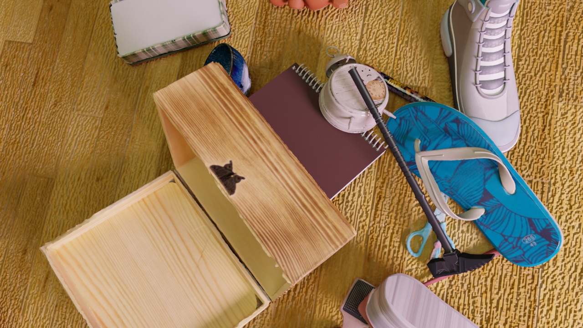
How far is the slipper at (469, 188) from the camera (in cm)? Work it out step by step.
Edge pixels: (406, 104), (536, 266)
Actual span across the view: about 29.3 cm
Span in pixels = sqrt((536 - 406)^2 + (266 - 104)^2) = 208 px
Focal length: about 420 px
Distance from the camera = focal length * actual span / span in pixels = 420 * 29.3 / 208 = 59.2 cm
